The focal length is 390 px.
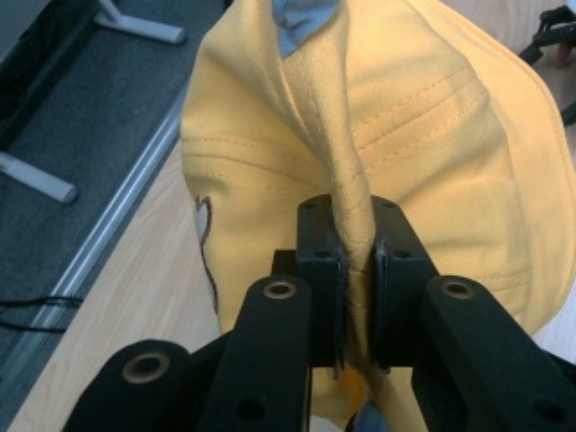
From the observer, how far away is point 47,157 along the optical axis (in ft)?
4.942

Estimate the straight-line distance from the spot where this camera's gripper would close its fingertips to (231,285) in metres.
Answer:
0.051

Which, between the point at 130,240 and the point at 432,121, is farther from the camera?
the point at 130,240

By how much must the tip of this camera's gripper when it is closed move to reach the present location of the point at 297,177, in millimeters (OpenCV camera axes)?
(-12, -21, 26)

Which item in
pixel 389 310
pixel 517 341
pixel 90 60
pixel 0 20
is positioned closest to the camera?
pixel 517 341

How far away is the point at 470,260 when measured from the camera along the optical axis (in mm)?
131

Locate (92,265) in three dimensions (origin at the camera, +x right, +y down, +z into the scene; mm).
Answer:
(-611, 156, 1257)

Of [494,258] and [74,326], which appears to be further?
[74,326]

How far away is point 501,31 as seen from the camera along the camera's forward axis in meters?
0.481

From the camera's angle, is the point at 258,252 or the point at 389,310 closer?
the point at 389,310

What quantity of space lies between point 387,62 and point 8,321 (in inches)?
59.02

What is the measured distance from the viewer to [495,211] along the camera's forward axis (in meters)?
0.132

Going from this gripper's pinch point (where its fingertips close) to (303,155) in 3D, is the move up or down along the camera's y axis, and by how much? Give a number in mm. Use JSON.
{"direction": "up", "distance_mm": 28}

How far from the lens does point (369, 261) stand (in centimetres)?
8.7

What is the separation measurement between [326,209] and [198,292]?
0.382 meters

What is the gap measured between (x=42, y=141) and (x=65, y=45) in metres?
0.501

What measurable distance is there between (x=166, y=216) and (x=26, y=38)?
1.900 metres

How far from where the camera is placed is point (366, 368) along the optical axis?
0.090 m

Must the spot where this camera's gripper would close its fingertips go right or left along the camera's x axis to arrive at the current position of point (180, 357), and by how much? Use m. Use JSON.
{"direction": "left", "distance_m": 0.032}

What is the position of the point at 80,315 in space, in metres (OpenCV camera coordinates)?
(-0.253, 0.122, 0.490)

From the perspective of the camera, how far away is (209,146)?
5.80 inches

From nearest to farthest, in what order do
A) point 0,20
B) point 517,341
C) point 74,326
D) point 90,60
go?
point 517,341 → point 74,326 → point 0,20 → point 90,60

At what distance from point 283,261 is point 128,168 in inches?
55.40

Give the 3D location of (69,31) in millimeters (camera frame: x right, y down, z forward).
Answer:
(-976, -826, 1794)

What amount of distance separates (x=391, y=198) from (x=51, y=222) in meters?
1.500

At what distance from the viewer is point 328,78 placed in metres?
0.087

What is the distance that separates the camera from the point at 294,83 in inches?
3.56
